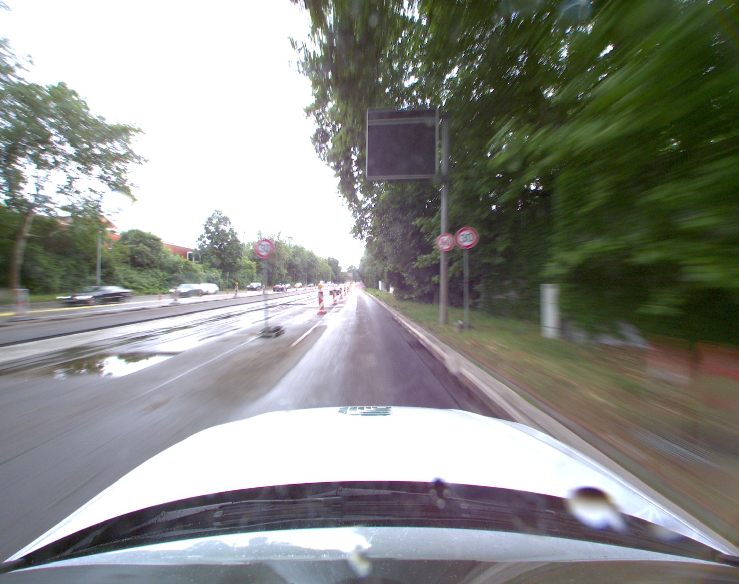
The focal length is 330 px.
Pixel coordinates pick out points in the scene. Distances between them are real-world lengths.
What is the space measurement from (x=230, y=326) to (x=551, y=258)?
35.1 feet

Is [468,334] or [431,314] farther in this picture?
[431,314]

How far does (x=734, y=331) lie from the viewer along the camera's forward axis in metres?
6.16

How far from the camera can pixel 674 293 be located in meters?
5.75

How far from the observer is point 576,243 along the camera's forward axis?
25.8 ft

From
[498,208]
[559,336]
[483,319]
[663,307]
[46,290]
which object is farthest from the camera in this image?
[46,290]

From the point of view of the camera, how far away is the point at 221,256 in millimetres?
59236

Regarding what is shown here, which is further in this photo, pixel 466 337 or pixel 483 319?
pixel 483 319

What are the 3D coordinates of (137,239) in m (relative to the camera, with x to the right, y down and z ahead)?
(-29.34, -6.51, 40.04)

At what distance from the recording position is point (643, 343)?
24.5 ft

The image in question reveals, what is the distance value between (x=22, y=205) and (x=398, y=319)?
30.6 m

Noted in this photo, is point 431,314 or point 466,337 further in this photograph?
point 431,314

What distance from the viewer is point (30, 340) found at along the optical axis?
28.9ft

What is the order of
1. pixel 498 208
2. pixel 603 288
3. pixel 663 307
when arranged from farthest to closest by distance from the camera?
pixel 498 208 > pixel 603 288 > pixel 663 307

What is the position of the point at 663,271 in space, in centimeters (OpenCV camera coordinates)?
(521, -36, 595)

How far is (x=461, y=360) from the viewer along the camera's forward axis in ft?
19.7

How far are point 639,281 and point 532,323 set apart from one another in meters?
4.03

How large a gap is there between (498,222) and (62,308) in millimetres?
24561

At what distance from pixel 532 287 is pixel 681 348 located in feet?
16.6

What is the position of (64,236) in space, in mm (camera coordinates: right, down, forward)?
(-26728, -4762, 27532)

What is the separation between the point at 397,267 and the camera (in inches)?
911

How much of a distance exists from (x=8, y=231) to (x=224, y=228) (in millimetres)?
35091

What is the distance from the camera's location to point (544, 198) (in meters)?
10.6
